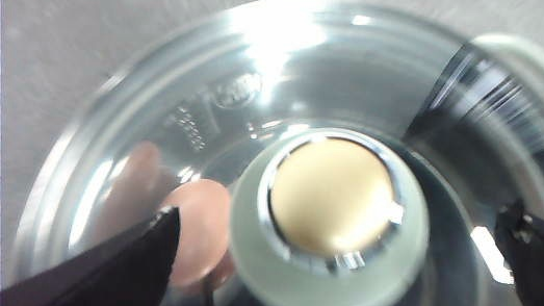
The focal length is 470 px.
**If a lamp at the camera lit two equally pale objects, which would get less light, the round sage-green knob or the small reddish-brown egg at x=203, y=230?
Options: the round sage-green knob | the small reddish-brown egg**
the small reddish-brown egg

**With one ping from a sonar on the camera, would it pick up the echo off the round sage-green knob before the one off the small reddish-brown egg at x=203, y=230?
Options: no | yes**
yes

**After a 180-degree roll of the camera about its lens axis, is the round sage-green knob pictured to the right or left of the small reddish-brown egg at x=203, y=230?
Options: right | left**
left

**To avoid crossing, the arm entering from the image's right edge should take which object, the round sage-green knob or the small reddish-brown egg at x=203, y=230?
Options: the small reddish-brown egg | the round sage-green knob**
the round sage-green knob

